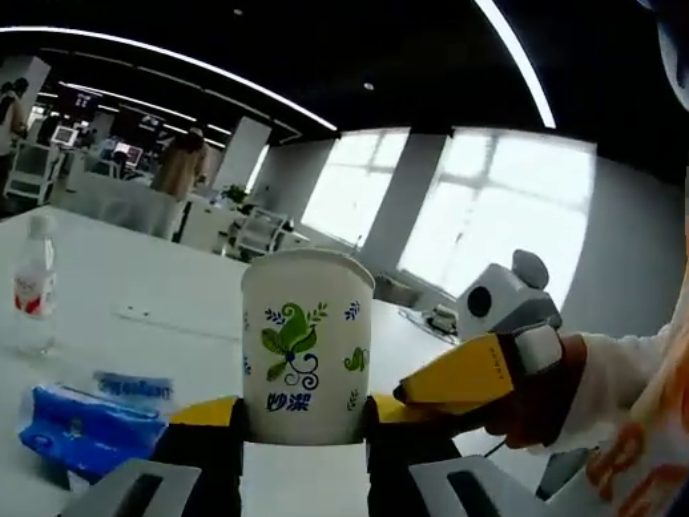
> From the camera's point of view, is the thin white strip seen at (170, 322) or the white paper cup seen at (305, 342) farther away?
The thin white strip is the farther one.
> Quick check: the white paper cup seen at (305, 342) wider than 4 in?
nope
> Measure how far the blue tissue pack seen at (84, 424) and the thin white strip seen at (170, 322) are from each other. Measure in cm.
Somewhere around 31.8 cm.
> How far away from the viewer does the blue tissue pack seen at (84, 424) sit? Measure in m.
Looks like 0.160 m.
